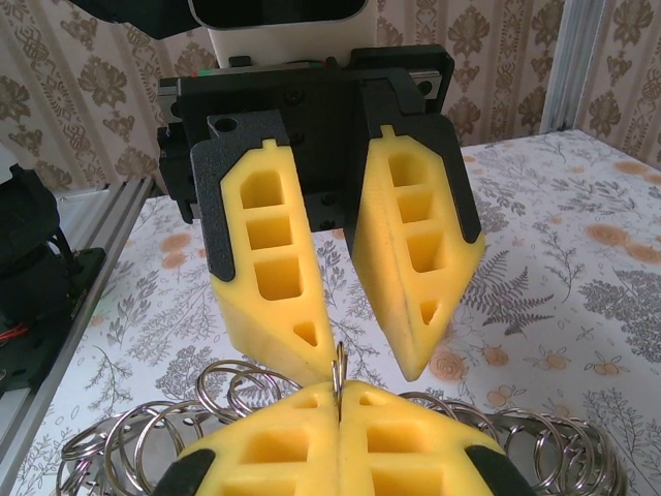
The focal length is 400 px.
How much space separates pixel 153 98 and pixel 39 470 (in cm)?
51.6

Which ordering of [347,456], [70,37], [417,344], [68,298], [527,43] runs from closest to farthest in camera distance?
[347,456], [417,344], [68,298], [70,37], [527,43]

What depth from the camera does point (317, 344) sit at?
0.094 metres

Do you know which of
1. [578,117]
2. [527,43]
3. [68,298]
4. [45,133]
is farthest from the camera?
[578,117]

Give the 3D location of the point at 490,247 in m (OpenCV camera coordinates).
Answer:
(0.169, 0.000, 0.433)

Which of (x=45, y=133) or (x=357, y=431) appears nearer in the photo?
(x=357, y=431)

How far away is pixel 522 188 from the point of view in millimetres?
527

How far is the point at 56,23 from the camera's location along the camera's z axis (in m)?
0.542

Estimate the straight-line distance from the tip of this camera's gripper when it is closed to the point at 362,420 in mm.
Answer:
23

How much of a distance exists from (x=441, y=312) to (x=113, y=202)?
0.643 metres

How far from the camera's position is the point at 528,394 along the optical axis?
0.290 m

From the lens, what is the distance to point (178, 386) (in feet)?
1.071

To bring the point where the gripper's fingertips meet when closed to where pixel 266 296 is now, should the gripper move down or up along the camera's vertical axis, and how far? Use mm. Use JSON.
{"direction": "up", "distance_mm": 23}

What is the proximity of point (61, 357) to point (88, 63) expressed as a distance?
43.4 cm

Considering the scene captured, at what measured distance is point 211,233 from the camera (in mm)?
98

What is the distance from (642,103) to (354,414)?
2.343ft

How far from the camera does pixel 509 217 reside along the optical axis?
476 millimetres

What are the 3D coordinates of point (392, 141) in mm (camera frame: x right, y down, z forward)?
(17, -30, 114)

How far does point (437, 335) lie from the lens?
9.8 cm

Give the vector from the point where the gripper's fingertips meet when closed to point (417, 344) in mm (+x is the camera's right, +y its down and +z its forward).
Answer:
(19, -12, 3)

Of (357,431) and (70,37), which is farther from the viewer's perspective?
(70,37)

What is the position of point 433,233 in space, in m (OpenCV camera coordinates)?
(0.026, -0.004, 0.105)

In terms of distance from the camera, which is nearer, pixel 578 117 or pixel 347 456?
pixel 347 456

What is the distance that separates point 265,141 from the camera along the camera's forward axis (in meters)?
0.110

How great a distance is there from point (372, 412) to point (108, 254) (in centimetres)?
51.4

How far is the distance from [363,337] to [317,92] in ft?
0.857

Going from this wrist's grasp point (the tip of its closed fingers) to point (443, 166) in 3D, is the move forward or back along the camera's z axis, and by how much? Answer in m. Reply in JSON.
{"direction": "forward", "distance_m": 0.019}
